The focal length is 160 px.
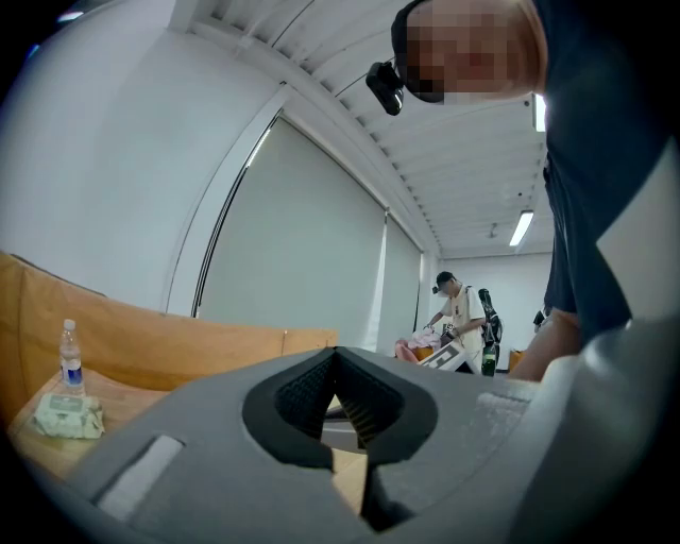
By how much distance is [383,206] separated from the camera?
2.166 metres

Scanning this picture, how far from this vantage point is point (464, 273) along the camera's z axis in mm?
3421

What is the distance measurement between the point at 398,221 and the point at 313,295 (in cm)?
199.8

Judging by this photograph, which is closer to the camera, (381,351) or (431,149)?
(431,149)

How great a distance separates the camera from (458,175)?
169.0cm

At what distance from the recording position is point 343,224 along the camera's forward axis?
1.539 meters

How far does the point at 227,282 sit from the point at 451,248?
4.617 metres

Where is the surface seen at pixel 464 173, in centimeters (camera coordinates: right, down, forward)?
(167.0, -130.4, 162.0)

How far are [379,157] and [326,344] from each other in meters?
1.968

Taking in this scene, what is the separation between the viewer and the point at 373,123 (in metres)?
1.339

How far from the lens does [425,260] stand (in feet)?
11.109

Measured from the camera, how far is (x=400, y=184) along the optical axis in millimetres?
1967

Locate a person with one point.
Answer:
[463, 313]

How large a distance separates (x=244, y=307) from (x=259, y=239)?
16.56 inches

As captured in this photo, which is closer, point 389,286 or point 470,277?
point 389,286

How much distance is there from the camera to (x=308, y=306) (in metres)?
1.181

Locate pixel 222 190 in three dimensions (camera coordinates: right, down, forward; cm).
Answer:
(-54.1, -37.3, 59.9)

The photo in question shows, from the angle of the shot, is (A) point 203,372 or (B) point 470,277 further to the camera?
(B) point 470,277
